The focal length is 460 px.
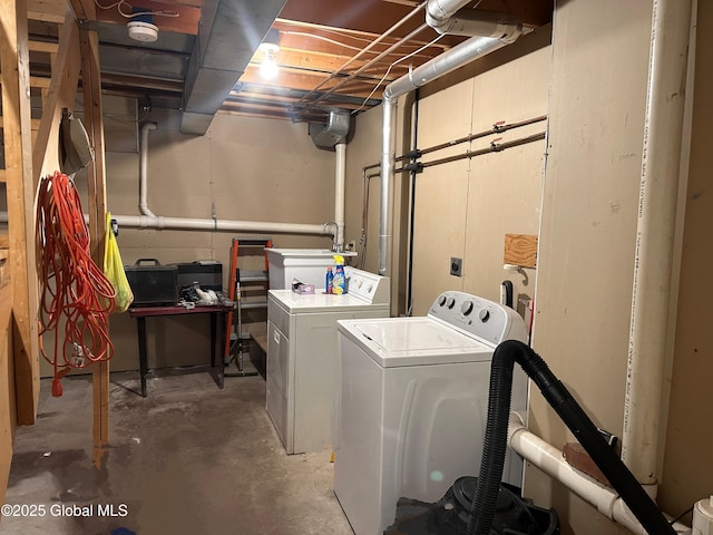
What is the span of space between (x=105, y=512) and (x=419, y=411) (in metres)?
1.64

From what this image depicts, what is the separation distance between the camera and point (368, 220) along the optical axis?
13.2 ft

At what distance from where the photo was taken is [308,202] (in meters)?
4.59

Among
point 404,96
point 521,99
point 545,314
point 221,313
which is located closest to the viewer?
point 545,314

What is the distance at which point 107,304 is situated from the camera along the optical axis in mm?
2711

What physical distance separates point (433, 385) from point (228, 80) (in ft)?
6.87

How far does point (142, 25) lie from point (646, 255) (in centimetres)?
239

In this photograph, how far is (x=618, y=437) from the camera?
1.20m

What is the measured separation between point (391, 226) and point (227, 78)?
1.41 meters

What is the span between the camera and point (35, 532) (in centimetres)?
208

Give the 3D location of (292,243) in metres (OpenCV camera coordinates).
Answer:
(-0.63, -0.24, 4.57)

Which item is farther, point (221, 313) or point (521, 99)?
point (221, 313)

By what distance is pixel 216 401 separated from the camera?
3570mm

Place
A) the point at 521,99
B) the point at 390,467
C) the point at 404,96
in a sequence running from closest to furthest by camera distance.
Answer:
1. the point at 390,467
2. the point at 521,99
3. the point at 404,96

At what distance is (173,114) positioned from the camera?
4.13 meters

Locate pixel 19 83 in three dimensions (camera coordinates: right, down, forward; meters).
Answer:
(-0.85, -0.47, 1.18)

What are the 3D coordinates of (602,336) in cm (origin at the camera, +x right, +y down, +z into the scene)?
(66, 18, 125)

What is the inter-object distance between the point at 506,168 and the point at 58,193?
6.54 feet

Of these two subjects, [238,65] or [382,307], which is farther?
[382,307]

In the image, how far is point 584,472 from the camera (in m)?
1.22

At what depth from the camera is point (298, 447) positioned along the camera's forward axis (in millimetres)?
2824

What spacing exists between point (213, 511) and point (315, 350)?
0.97m
